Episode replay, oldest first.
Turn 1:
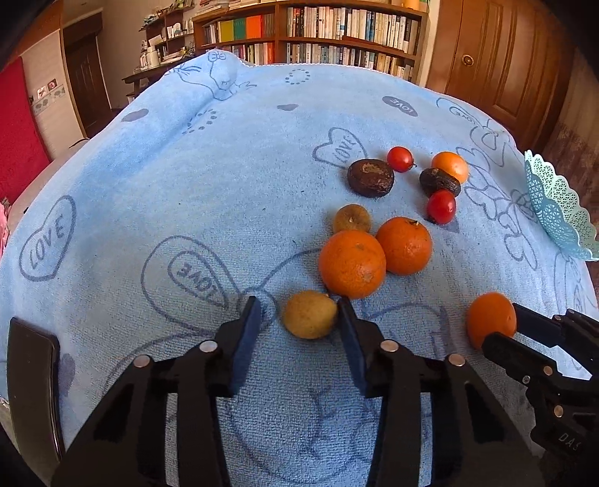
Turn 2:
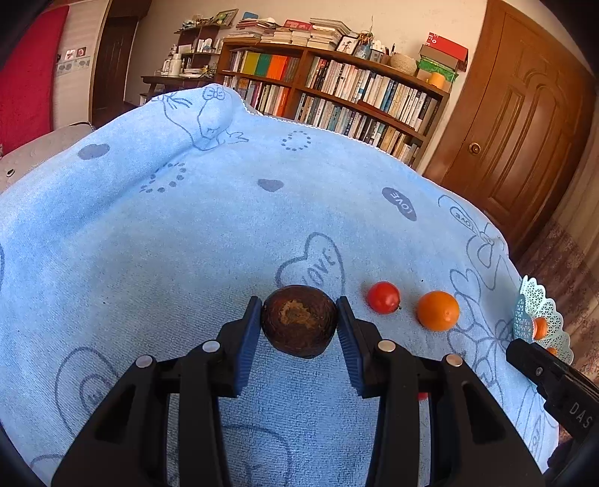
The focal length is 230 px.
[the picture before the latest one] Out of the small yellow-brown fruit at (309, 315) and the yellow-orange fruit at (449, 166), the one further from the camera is the yellow-orange fruit.
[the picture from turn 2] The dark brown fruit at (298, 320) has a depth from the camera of 107 millimetres.
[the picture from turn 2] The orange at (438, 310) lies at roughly 163 millimetres from the camera.
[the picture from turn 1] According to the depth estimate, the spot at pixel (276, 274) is 138 millimetres from the camera.
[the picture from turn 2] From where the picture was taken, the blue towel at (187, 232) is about 175 millimetres away.
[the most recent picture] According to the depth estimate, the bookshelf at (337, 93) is 1072 millimetres from the camera.
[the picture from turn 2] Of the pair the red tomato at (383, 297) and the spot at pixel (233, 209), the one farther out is the spot at pixel (233, 209).
